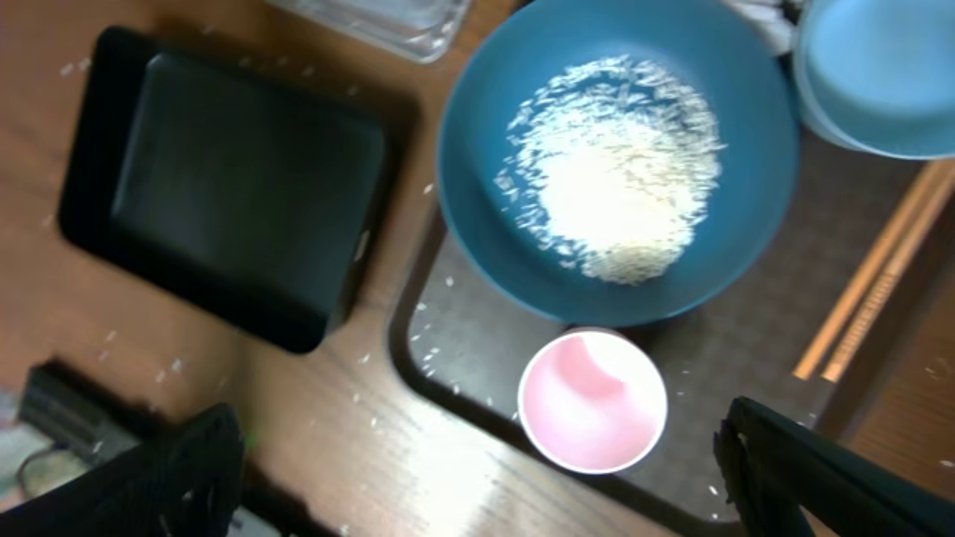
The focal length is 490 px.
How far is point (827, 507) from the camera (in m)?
0.064
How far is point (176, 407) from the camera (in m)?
0.435
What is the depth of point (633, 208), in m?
0.319
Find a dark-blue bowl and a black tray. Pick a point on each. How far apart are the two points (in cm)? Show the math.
Dark-blue bowl: pixel (688, 35), depth ~ 28.6 cm
Black tray: pixel (224, 193), depth ~ 40.7 cm
Offset across the image ~ 34.6 cm
Depth offset = 40.7 - 28.6 = 12.1 cm
Distance = sqrt(offset across the image**2 + depth offset**2) = sqrt(34.6**2 + 12.1**2) = 36.7 cm
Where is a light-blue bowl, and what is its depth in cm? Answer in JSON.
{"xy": [873, 58], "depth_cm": 28.5}
